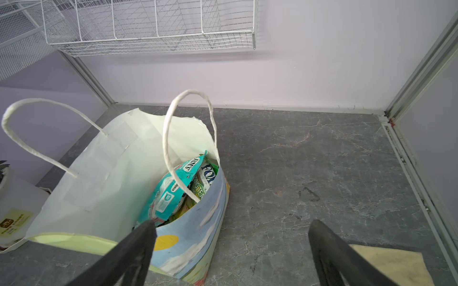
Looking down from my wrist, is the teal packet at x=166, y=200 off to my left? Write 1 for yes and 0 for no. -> 1
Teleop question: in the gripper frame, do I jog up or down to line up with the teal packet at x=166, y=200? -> down
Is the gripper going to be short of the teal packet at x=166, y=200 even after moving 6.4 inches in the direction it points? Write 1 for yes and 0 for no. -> 0
